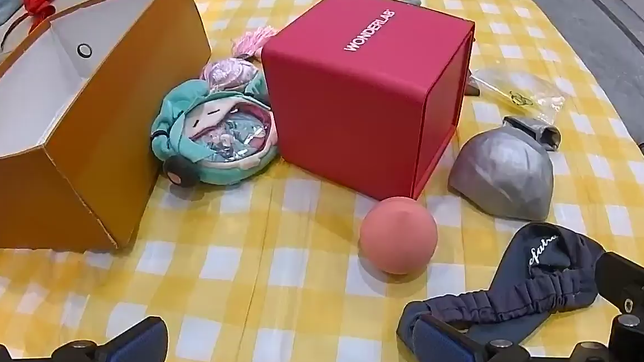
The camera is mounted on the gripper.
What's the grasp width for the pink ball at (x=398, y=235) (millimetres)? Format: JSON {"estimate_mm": 53}
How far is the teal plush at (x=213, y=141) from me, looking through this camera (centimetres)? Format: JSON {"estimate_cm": 35.6}
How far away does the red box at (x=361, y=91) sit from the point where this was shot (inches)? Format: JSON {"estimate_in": 9.7}
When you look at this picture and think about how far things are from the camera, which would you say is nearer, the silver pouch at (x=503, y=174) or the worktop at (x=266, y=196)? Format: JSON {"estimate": "silver pouch"}
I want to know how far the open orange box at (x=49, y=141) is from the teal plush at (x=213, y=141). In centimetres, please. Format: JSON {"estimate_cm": 15.3}
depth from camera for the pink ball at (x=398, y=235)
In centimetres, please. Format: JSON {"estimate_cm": 25.9}
